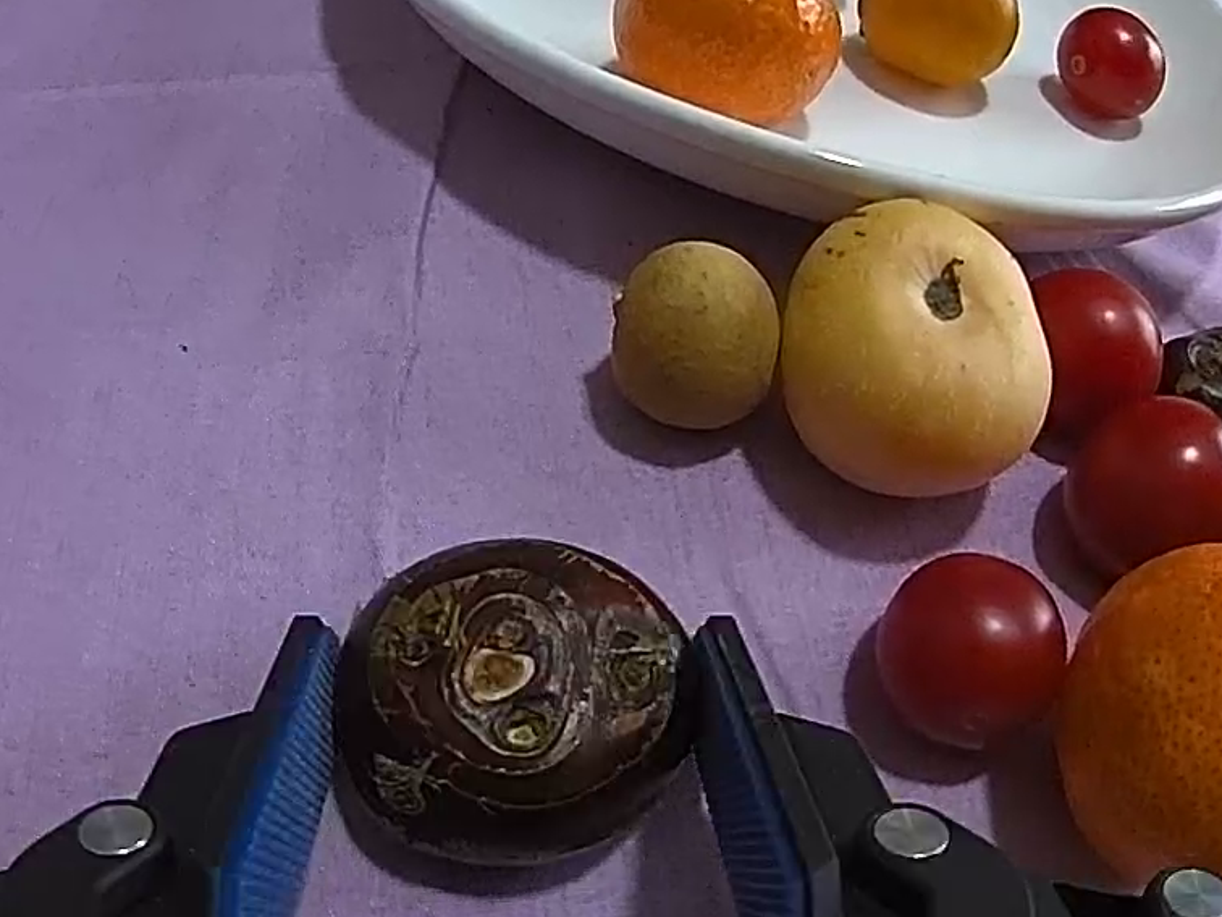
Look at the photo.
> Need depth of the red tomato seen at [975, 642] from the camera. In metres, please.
0.115 meters
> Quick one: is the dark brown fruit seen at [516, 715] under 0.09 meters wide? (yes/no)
yes
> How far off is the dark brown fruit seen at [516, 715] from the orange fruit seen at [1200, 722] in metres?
0.082 meters
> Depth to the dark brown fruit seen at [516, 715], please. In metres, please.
0.104 meters
